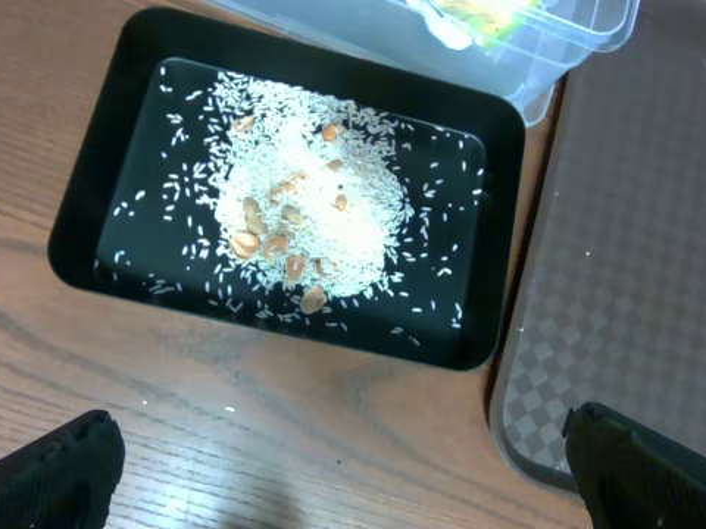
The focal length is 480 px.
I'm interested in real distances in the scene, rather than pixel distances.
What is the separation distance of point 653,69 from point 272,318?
0.369m

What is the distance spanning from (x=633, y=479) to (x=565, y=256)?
308 mm

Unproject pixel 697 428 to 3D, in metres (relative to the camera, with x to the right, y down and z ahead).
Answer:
(0.248, 0.118, 0.348)

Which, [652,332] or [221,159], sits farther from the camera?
[652,332]

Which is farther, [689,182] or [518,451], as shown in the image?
[689,182]

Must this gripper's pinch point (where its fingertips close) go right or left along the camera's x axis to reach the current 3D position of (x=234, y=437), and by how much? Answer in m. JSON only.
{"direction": "left", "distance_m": 0.072}

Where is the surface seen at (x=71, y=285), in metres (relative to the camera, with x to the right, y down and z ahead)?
(-0.159, 0.012, 0.263)

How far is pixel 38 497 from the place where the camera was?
0.074m

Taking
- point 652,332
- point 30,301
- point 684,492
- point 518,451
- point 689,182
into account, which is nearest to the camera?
point 684,492

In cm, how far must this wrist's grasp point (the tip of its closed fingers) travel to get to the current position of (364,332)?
22.7

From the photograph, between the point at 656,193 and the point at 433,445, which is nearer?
the point at 433,445

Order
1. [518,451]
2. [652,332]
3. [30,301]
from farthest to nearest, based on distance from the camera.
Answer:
[652,332], [518,451], [30,301]

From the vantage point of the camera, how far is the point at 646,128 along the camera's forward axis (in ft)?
1.270

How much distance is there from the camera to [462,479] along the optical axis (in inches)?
12.57

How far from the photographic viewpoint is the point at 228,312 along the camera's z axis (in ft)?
1.017

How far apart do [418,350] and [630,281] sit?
0.566ft

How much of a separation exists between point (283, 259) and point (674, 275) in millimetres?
295

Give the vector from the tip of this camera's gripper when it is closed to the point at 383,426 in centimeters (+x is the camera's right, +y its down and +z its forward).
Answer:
(2.4, 7.4, 22.2)

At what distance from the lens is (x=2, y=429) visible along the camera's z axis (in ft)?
0.919

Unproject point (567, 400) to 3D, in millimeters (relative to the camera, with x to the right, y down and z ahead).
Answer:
(149, 95, 336)

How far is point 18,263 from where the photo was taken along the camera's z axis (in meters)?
0.297

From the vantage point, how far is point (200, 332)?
309 millimetres

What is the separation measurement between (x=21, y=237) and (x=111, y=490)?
0.271m

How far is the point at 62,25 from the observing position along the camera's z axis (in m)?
0.330

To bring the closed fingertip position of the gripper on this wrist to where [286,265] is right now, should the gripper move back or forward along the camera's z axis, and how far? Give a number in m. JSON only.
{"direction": "forward", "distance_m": 0.225}

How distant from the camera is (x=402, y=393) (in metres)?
0.323

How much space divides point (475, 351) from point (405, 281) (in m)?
0.066
